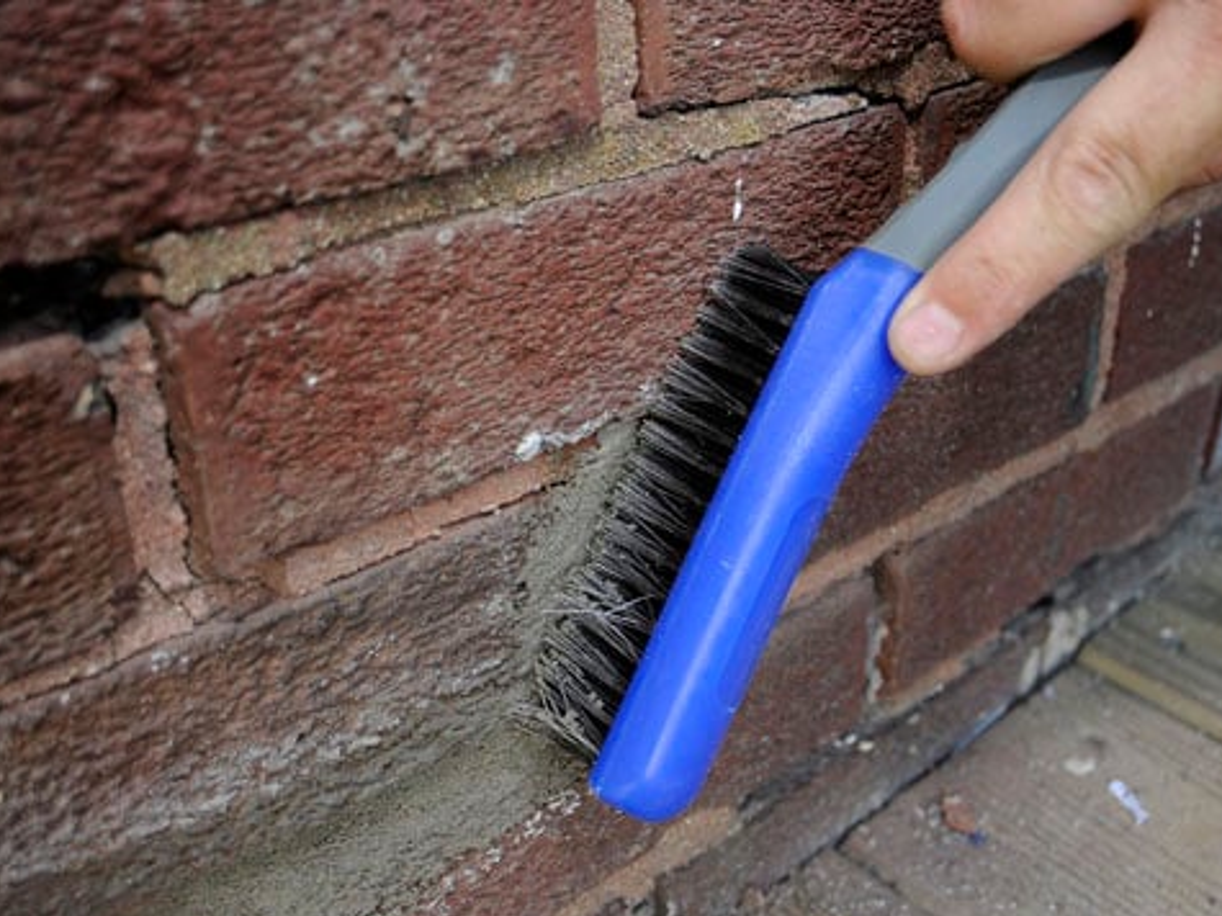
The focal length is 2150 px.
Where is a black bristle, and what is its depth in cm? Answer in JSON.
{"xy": [662, 495], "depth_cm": 52.8}
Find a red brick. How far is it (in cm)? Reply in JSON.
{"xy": [477, 335], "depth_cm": 47.1}
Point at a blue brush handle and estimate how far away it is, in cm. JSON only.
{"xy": [757, 539], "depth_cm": 49.0}
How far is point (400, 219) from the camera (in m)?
0.45
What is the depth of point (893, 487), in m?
0.61
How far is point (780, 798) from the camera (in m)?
0.63
